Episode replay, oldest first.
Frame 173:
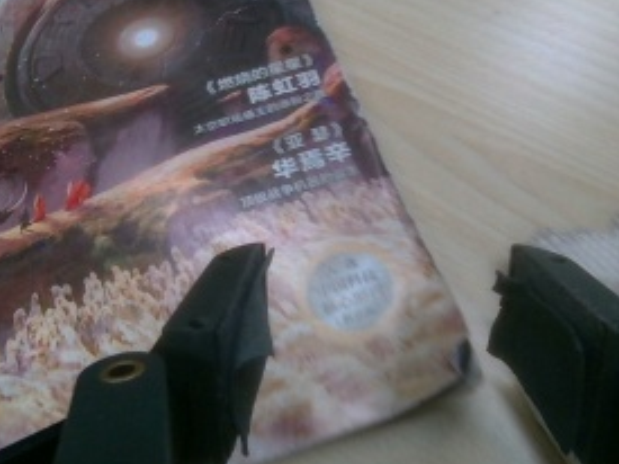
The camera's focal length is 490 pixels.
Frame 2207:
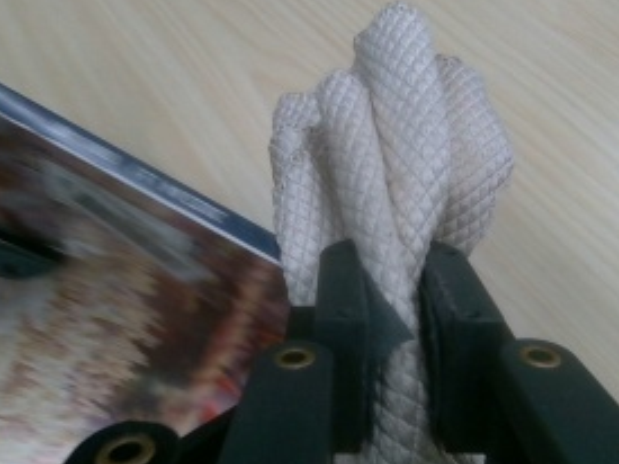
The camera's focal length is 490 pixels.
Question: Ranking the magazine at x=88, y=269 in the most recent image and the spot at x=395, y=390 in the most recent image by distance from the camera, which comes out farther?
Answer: The magazine at x=88, y=269 in the most recent image is the more distant one.

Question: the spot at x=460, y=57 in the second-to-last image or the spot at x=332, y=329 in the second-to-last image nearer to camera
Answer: The nearer one is the spot at x=332, y=329 in the second-to-last image.

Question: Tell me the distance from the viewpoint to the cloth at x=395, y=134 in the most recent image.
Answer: It's roughly 9.8 cm from the lens.

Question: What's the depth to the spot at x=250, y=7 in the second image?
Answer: About 30.5 cm from the camera.

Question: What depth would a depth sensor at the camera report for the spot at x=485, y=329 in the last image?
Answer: The camera is 7.1 cm from the spot at x=485, y=329 in the last image.

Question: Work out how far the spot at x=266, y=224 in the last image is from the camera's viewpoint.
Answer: Around 22.5 cm.

